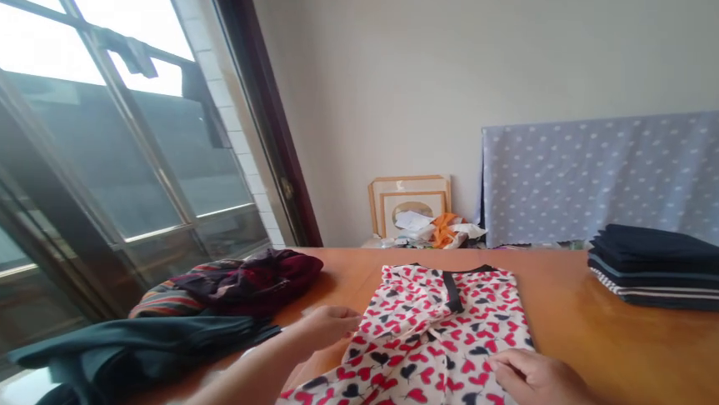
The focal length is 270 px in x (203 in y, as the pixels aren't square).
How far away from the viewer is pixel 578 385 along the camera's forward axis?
0.202m

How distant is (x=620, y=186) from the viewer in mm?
1036

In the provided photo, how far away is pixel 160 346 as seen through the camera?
41.8 cm

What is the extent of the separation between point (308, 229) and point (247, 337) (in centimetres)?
113.3

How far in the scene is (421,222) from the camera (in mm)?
1439

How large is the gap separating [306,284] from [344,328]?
283 millimetres

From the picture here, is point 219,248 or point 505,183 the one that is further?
point 219,248

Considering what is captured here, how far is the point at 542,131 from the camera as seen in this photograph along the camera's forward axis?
1.090 metres

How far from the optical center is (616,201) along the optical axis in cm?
104.5

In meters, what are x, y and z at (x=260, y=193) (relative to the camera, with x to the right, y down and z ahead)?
(-0.528, -0.048, 1.633)

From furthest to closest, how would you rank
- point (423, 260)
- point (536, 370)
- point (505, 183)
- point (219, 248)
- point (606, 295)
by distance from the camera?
point (219, 248) > point (505, 183) > point (423, 260) > point (606, 295) > point (536, 370)

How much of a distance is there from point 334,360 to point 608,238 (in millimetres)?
611

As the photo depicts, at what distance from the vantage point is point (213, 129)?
253.8 centimetres

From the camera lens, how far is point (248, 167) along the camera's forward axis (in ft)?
5.192

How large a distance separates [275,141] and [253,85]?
0.920 feet

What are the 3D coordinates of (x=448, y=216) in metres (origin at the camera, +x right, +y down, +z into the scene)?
(0.476, 0.096, 1.371)

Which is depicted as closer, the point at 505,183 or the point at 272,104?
the point at 505,183

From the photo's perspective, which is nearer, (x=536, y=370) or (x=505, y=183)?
(x=536, y=370)

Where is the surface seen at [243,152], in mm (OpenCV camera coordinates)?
(-555, -307, 1541)

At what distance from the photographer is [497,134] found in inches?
44.46

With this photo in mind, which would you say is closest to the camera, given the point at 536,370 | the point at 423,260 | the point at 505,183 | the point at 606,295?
the point at 536,370

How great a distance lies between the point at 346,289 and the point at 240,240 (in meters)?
1.673

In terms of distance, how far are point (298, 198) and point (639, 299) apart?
1.448m
